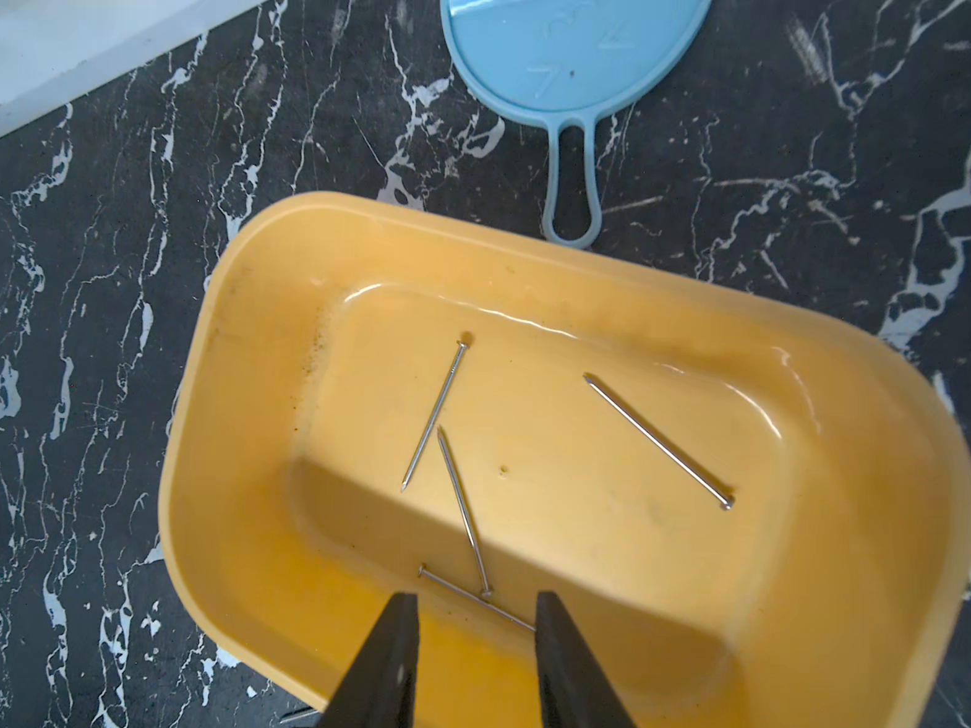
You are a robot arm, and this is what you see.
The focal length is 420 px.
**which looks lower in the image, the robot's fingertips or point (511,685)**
Point (511,685).

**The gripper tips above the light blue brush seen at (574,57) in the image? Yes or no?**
No.

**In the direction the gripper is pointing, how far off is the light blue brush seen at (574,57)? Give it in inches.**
~6.8 inches.

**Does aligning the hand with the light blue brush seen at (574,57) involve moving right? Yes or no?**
Yes.

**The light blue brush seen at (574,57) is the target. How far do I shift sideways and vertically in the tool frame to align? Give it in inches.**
Right 1.8 inches, up 4.9 inches.

